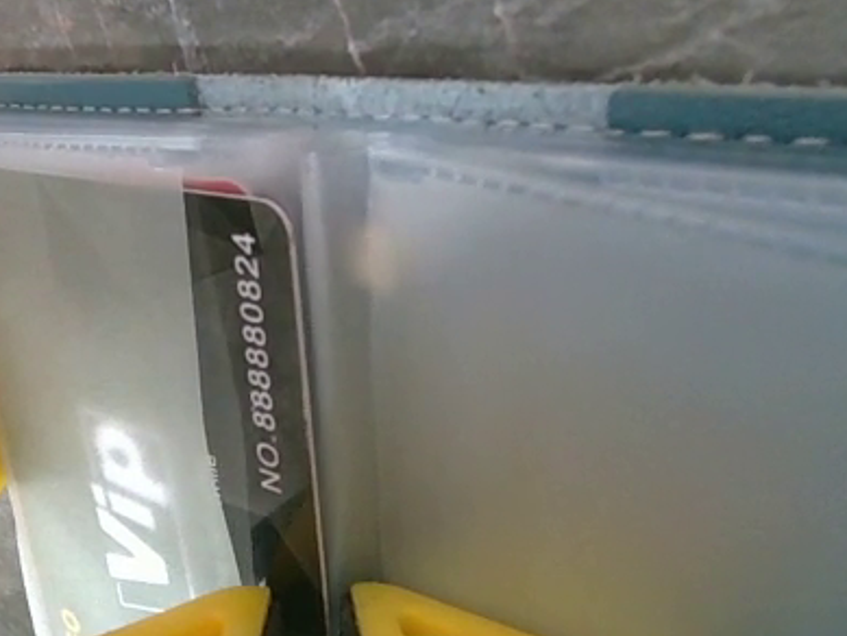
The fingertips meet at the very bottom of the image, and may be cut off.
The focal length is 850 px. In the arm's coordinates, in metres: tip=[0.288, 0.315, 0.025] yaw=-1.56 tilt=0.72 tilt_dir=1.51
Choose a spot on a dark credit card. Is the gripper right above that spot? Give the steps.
Dark credit card: pixel (238, 406)
Where the gripper would land: (314, 620)
Gap right in the picture ≈ -0.009 m
Gap up in the picture ≈ 0.025 m
Picture right, in the arm's axes = (cos(yaw), sin(yaw)) = (cos(-1.56), sin(-1.56)) = (0.011, -1.000)
Picture up, in the arm's axes = (-sin(yaw), cos(yaw)) = (1.000, 0.011)
Move = gap right × picture right + gap up × picture up = -0.009 × (0.011, -1.000) + 0.025 × (1.000, 0.011) = (0.025, 0.009) m
Goal = tip + move = (0.288, 0.315) + (0.025, 0.009) = (0.313, 0.324) m
Distance to move = √(0.025² + 0.009²) = 0.027 m
Lined up (within 0.02 m)? 0.027 ≥ 0.02, so no
